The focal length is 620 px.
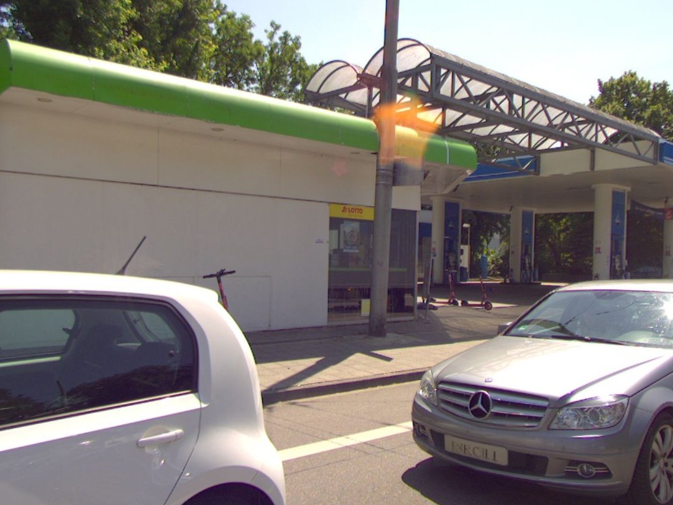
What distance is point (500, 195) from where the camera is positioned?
1325 inches

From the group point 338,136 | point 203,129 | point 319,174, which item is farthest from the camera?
point 319,174

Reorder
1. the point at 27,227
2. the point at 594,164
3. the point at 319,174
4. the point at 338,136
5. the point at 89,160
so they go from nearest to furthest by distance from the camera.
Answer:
the point at 27,227
the point at 89,160
the point at 338,136
the point at 319,174
the point at 594,164

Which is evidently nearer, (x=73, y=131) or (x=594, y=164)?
(x=73, y=131)

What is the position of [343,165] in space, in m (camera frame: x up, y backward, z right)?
(1.68, -12.55, 0.13)

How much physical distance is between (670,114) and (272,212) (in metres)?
47.4

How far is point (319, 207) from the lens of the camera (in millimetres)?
12146

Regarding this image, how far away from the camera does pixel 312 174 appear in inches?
472

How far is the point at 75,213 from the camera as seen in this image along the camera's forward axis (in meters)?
9.02

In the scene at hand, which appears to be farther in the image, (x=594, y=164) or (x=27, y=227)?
(x=594, y=164)

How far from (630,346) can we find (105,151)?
303 inches

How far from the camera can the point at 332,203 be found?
1238cm

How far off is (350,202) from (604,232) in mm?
18088

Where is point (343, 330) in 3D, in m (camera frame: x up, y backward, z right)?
(-1.45, -11.99, 0.12)

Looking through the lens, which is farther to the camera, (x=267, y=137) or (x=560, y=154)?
(x=560, y=154)

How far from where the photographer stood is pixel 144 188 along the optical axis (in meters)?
9.74

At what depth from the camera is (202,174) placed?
10368 millimetres

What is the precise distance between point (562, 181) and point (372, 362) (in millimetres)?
20521

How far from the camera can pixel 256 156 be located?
11098mm

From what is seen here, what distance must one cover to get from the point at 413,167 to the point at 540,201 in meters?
27.2

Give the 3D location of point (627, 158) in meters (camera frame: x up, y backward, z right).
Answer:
(3.18, -22.30, 10.21)

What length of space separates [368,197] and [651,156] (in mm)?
12688

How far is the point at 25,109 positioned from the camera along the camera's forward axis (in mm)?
8528
